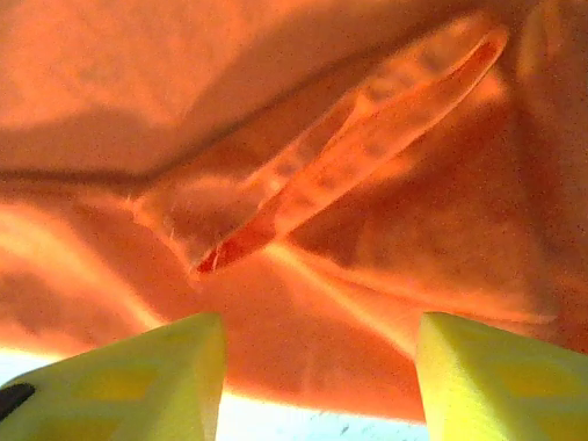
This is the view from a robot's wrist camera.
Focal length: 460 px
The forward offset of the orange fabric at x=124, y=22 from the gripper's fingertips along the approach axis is 148 millimetres.
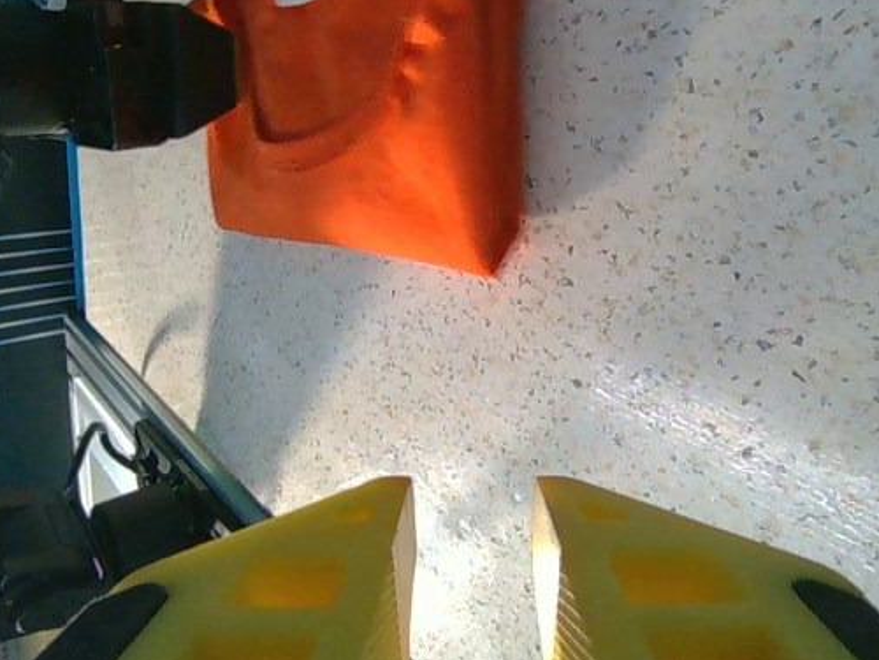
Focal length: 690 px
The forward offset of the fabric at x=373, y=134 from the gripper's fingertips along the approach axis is 188 millimetres.
